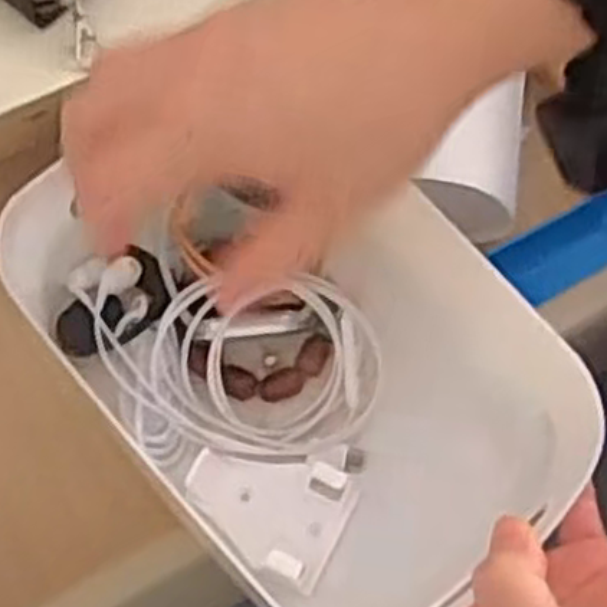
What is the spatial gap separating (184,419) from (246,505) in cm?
4.0

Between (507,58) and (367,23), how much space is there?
0.044 metres

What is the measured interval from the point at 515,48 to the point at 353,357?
6.06 inches

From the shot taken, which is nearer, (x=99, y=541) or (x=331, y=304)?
(x=331, y=304)

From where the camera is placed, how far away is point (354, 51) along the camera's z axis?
326 millimetres

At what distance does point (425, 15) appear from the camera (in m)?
0.323

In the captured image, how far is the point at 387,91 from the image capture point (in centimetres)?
32.9

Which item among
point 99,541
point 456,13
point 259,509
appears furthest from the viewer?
point 99,541

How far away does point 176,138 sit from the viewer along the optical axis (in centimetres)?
34.3

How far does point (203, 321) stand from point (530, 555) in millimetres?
157

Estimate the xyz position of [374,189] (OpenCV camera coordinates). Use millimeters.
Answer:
(23, -37, 345)

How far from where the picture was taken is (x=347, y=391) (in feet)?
1.411

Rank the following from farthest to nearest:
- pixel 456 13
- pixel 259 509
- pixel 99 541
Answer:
pixel 99 541 > pixel 259 509 > pixel 456 13

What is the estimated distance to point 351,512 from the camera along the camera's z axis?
1.368 ft

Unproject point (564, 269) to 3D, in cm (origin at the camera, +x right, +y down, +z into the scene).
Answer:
(13.0, -1.7, 53.1)

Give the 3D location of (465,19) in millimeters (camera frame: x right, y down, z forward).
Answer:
(49, -86, 319)

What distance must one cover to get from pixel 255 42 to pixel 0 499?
1.029 ft

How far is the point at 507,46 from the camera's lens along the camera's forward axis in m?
0.320

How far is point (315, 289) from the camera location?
0.426 metres

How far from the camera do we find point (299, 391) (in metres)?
0.435

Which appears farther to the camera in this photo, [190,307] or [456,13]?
[190,307]
